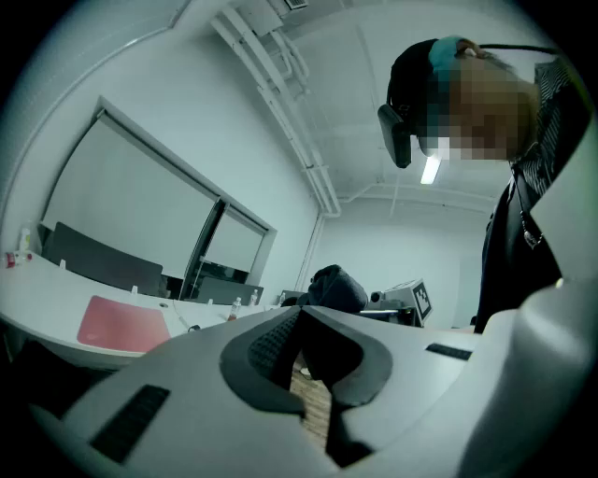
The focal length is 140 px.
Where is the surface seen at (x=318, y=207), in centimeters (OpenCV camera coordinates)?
(42.6, -65.6, 299.2)

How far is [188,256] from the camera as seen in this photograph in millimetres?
1164

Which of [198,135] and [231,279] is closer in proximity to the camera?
[198,135]

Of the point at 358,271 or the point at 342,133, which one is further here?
the point at 358,271

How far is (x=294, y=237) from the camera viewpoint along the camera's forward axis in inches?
92.98

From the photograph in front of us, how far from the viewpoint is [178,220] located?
106.6cm

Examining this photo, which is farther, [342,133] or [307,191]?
[307,191]

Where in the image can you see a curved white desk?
[37,300]

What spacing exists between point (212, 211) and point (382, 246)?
262.6 cm

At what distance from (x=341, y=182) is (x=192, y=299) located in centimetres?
319.4

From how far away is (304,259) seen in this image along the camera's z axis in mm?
2692

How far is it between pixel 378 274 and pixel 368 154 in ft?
6.797

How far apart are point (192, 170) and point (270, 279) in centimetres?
162.0

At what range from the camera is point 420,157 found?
158.0 cm

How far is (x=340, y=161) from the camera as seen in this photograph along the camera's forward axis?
2.391 meters

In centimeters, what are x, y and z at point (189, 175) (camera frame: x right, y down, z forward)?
(-103.9, -59.2, 108.4)

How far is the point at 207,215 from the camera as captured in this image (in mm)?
1301

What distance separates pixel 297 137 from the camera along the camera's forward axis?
1.667m
